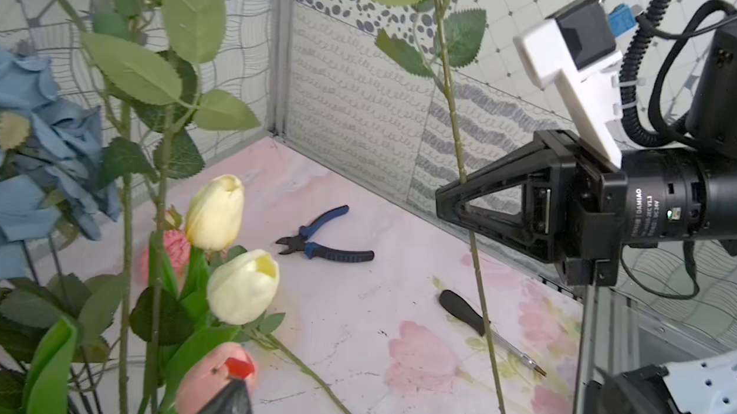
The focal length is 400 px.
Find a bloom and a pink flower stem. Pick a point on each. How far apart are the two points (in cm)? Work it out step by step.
Bloom: pixel (243, 284), depth ~ 22.2 cm
Pink flower stem: pixel (270, 340), depth ~ 49.4 cm
Gap across the image ~ 16.3 cm
Depth gap = 49.4 - 22.2 = 27.2 cm
Distance = sqrt(gap across the image**2 + depth gap**2) = sqrt(16.3**2 + 27.2**2) = 31.7 cm
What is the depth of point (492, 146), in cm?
72.0
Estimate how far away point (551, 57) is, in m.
0.214
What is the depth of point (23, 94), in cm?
20.9
